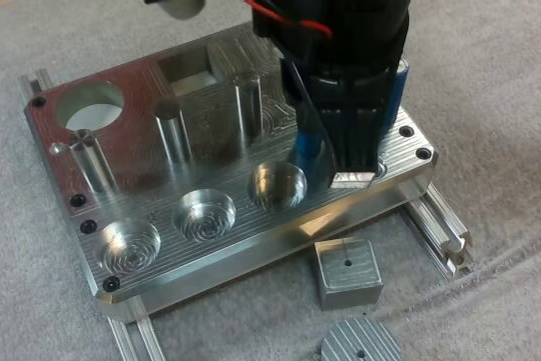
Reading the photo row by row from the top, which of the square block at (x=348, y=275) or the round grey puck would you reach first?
The square block.
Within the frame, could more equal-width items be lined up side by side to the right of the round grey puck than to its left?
No.
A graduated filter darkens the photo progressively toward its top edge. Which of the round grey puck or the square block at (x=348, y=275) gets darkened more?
The square block.
